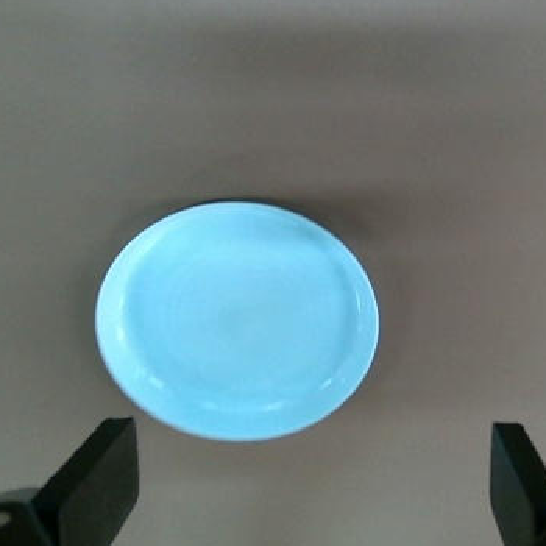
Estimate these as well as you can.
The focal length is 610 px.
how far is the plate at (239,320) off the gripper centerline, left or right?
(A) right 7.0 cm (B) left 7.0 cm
(B) left 7.0 cm

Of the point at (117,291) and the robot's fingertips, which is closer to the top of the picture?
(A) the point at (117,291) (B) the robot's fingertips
(A) the point at (117,291)

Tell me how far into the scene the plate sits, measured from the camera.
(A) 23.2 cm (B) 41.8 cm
(B) 41.8 cm

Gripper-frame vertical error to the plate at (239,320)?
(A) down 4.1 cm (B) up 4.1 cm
(A) down 4.1 cm

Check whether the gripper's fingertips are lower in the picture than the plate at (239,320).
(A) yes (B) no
(A) yes

